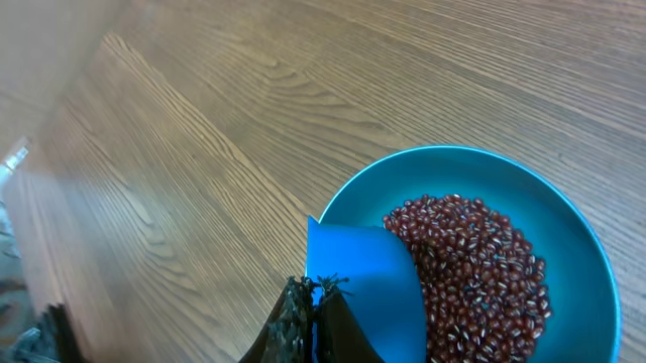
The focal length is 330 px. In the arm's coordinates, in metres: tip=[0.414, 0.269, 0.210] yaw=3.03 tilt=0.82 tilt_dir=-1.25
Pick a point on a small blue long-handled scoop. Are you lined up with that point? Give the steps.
Small blue long-handled scoop: pixel (357, 252)
Where the gripper would land if it went straight down: (354, 295)
Gap right in the picture ≈ -0.002 m
Gap up in the picture ≈ 0.017 m
Picture right, in the arm's axes = (cos(yaw), sin(yaw)) = (cos(3.03), sin(3.03)) = (-0.994, 0.111)
Picture up, in the arm's axes = (-sin(yaw), cos(yaw)) = (-0.111, -0.994)
Move = gap right × picture right + gap up × picture up = -0.002 × (-0.994, 0.111) + 0.017 × (-0.111, -0.994) = (0.000, -0.017) m
Goal = tip + move = (0.414, 0.269) + (0.000, -0.017) = (0.414, 0.252) m
Length of the move = √(0.000² + (-0.017)²) = 0.017 m
Lined up (within 0.02 m)? 0.017 < 0.02, so yes
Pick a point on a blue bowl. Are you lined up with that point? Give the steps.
Blue bowl: pixel (436, 170)
Where the gripper would land if it went straight down: (354, 295)
Gap right in the picture ≈ 0.026 m
Gap up in the picture ≈ 0.080 m
Picture right, in the arm's axes = (cos(yaw), sin(yaw)) = (cos(3.03), sin(3.03)) = (-0.994, 0.111)
Picture up, in the arm's axes = (-sin(yaw), cos(yaw)) = (-0.111, -0.994)
Move = gap right × picture right + gap up × picture up = 0.026 × (-0.994, 0.111) + 0.080 × (-0.111, -0.994) = (-0.035, -0.077) m
Goal = tip + move = (0.414, 0.269) + (-0.035, -0.077) = (0.379, 0.192) m
Length of the move = √((-0.035)² + (-0.077)²) = 0.085 m
Lined up (within 0.02 m)? 0.085 ≥ 0.02, so no
